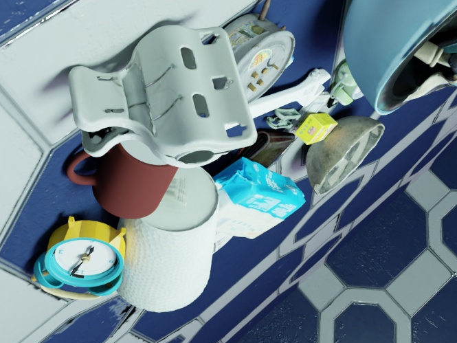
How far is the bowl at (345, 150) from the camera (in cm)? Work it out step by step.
Endpoints: (311, 187), (381, 122)
Physical span ≈ 17.6 cm
Span in pixels = √((381 - 311)² + (187 - 122)²) = 96 px
Focal length ≈ 630 px
Depth = focal length × physical span / span in pixels = 630 × 17.6 / 96 = 115.5 cm
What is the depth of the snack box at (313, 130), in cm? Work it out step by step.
Endpoints: (329, 114), (304, 143)
Physical span ≈ 6.3 cm
Span in pixels = √((329 - 304)² + (143 - 114)²) = 38 px
Depth = focal length × physical span / span in pixels = 630 × 6.3 / 38 = 104.4 cm
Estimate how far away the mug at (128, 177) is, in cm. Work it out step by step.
Endpoints: (70, 160), (162, 198)
Physical span ≈ 10.0 cm
Span in pixels = √((162 - 70)² + (198 - 160)²) = 100 px
Depth = focal length × physical span / span in pixels = 630 × 10.0 / 100 = 63.0 cm
